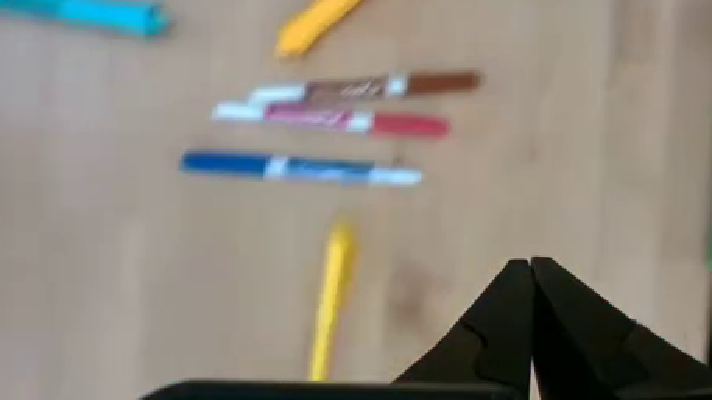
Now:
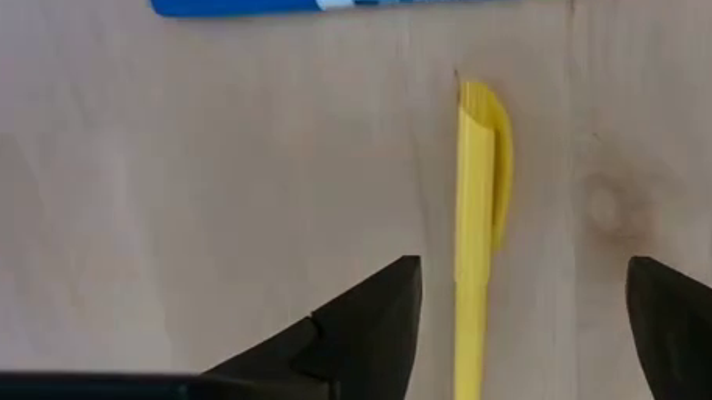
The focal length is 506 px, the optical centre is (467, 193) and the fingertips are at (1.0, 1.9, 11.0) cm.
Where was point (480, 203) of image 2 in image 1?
[334, 283]
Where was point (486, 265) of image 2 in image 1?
[334, 316]
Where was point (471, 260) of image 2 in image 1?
[326, 312]
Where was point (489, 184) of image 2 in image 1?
[340, 274]
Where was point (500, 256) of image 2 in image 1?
[342, 313]
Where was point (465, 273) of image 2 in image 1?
[322, 319]
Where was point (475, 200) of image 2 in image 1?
[332, 281]
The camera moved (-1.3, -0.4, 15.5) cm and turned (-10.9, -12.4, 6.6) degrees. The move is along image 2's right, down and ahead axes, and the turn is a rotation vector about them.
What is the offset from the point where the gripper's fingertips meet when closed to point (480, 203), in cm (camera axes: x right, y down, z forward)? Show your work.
Match in image 1: (334, 283)
Lens distortion: small, but the shift is too small to rely on once the turn is undone
Estimated depth ≈ 14.6 cm
Right of the camera = (x − centre x) × depth ÷ focal length = (480 − 467) × 14.6 ÷ 506 = 0.4 cm
Down from the camera = (y − centre y) × depth ÷ focal length = (203 − 193) × 14.6 ÷ 506 = 0.3 cm
From the fingertips = (right, down, depth) − fingertips = (0.4, 0.3, 14.6) − (1.0, 1.9, 11.0) = (-0.6, -1.6, 3.6) cm
Between the fingers? no
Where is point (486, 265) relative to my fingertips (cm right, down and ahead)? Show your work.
Match in image 1: (334, 316)
Lens distortion: small
Corrected for the turn = (334, 316) rotated by (10.9, 12.4, -6.6) degrees = (457, 223)
Parallax in y = 223 − 265 = -42 px
Pixels from centre = 223 − 193 = 30 px
Depth = (focal length × move down − pixels from centre × move ahead) ÷ parallax = (506 × (-0.4) − 30 × 15.5) ÷ (-42) = (-202.4 − 465) ÷ (-42) = -667.4 ÷ (-42) = 15.9 cm
Right of the camera = (x − centre x) × depth ÷ focal length = (486 − 467) × 15.9 ÷ 506 = 0.6 cm
Down from the camera = (y − centre y) × depth ÷ focal length = (265 − 193) × 15.9 ÷ 506 = 2.3 cm
From the fingertips = (right, down, depth) − fingertips = (0.6, 2.3, 15.9) − (1.0, 1.9, 11.0) = (-0.4, 0.4, 4.9) cm
Between the fingers? no
